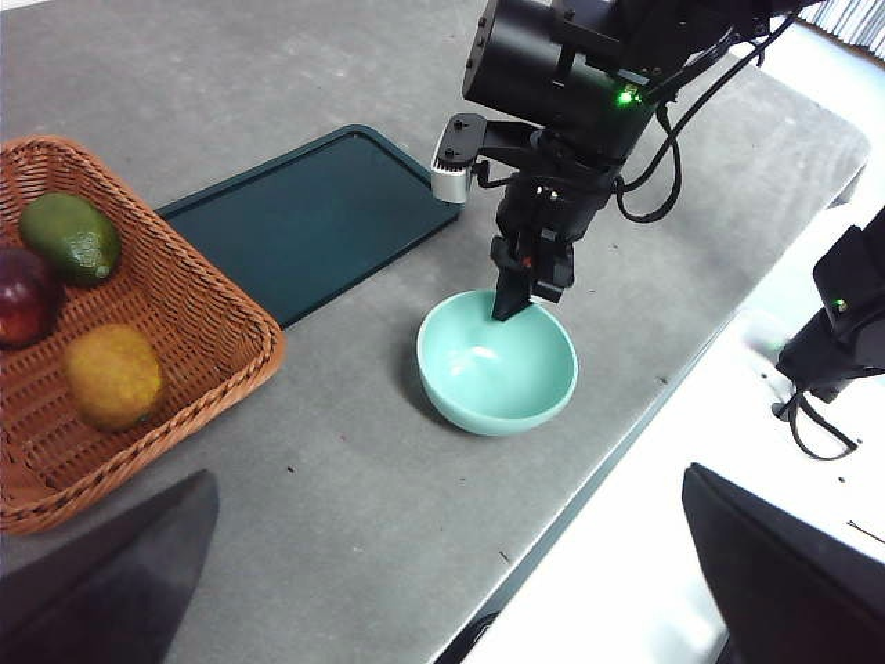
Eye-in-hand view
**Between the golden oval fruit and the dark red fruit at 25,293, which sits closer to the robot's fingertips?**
The golden oval fruit

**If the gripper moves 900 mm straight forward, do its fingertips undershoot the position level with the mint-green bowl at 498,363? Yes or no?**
No

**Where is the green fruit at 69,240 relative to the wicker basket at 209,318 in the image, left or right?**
Left

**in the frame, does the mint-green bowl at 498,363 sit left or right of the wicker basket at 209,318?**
Right

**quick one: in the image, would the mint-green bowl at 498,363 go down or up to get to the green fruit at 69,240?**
Up

